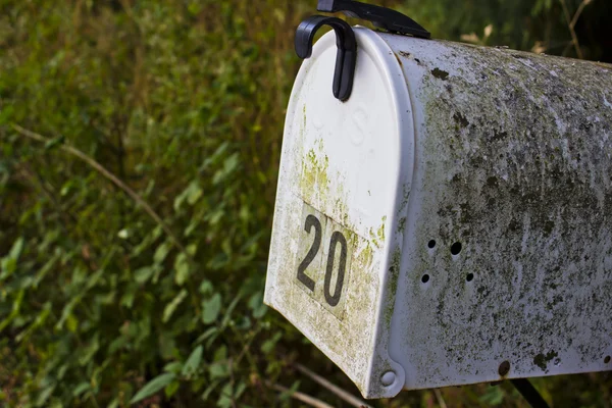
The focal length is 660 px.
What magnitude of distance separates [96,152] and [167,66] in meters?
0.66

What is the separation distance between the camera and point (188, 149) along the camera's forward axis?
262 cm

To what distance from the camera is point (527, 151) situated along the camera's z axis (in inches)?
41.3

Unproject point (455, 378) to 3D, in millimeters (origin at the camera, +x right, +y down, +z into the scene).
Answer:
(248, 291, 1102)

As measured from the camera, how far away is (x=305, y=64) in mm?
1242

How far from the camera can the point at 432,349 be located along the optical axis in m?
1.07

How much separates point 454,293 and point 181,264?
4.43 ft

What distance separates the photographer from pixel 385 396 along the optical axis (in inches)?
41.1

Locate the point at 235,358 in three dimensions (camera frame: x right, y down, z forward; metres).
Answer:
(-0.25, 0.54, 2.32)

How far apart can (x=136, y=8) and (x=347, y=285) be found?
2.87 metres

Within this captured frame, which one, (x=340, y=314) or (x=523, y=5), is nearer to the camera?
(x=340, y=314)

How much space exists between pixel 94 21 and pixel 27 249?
1.52 metres

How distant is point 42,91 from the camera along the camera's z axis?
276 cm

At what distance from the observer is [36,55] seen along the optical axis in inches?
123

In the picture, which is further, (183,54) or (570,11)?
(183,54)

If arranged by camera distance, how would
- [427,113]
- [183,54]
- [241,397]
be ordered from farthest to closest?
[183,54], [241,397], [427,113]

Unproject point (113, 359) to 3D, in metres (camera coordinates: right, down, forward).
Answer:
(-0.69, 0.56, 2.39)

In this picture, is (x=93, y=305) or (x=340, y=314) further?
(x=93, y=305)

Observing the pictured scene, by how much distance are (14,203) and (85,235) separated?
0.70 meters

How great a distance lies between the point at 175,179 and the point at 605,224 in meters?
1.99

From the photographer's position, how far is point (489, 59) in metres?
1.13

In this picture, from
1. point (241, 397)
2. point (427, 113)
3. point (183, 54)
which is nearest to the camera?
point (427, 113)

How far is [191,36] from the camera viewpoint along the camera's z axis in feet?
9.42
